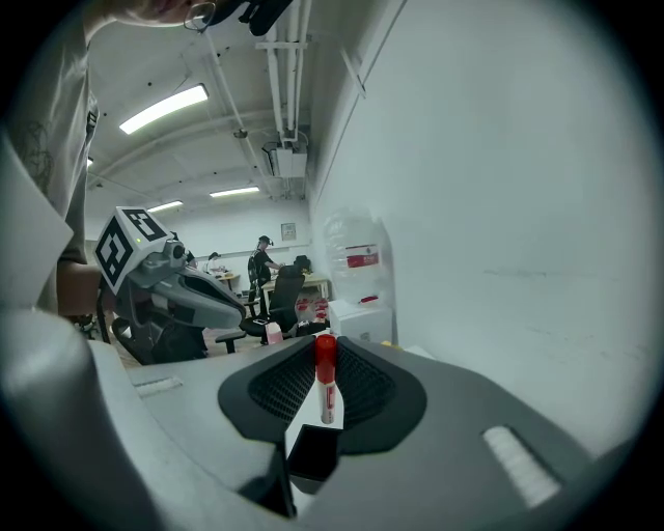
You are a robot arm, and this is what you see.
Q: Which is closer to where the photo was taken from, the spot at x=280, y=163 or the spot at x=283, y=218?
A: the spot at x=280, y=163
Q: Tell me if the spot at x=427, y=137 is beyond 0.18 m from the camera.
A: yes
Q: which one closer to camera, the spot at x=376, y=289 or the spot at x=232, y=155?
A: the spot at x=376, y=289
Q: Kindly provide the distance between the spot at x=308, y=118 and the spot at x=376, y=289. Measure in metres.
A: 2.79 m
Q: Depth reading at the spot at x=200, y=172? Measure in metres.
A: 2.70 m
